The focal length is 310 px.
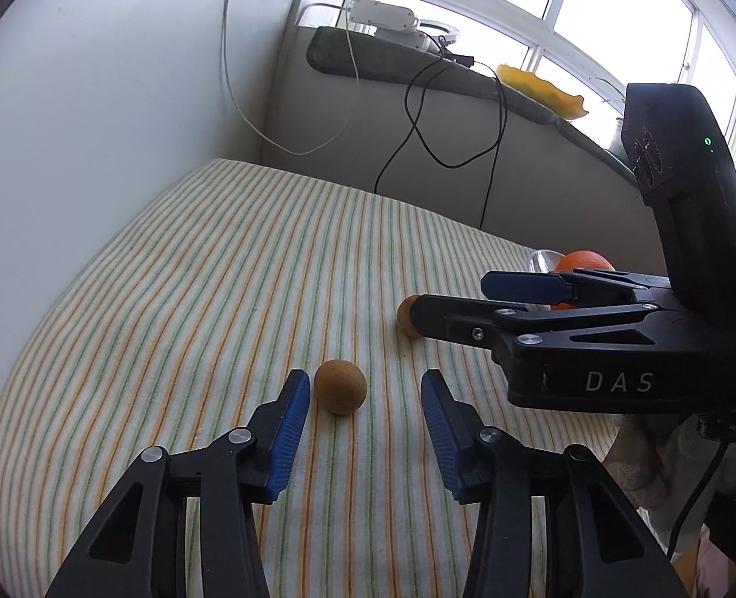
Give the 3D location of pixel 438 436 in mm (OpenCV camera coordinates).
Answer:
(23, 44, 90)

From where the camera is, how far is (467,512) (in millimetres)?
117

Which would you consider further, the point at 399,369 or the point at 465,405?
the point at 399,369

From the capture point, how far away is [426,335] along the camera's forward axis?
132 mm

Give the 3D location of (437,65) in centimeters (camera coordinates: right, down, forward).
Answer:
(10.8, -36.2, 36.6)

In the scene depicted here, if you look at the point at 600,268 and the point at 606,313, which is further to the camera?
the point at 600,268

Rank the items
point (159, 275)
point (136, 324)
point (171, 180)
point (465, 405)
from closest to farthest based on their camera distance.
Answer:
point (465, 405) → point (136, 324) → point (159, 275) → point (171, 180)

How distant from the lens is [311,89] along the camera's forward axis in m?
0.40

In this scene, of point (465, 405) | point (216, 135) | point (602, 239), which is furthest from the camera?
point (602, 239)

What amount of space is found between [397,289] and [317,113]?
373 mm

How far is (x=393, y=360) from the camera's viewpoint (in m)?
0.18

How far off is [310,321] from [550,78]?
1433mm

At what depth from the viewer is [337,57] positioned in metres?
0.36

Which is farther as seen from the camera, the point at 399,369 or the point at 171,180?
the point at 171,180

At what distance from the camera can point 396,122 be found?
0.43m

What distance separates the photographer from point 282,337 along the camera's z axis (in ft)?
0.54

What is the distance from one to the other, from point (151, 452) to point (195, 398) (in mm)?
66

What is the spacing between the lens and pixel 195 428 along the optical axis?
0.373ft

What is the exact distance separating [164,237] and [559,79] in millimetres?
1488

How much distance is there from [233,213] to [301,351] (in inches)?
5.72

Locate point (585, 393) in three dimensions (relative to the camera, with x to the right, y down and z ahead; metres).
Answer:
(0.057, 0.025, 0.063)

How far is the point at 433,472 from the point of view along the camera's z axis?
13.2 cm

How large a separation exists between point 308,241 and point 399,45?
15.04 inches
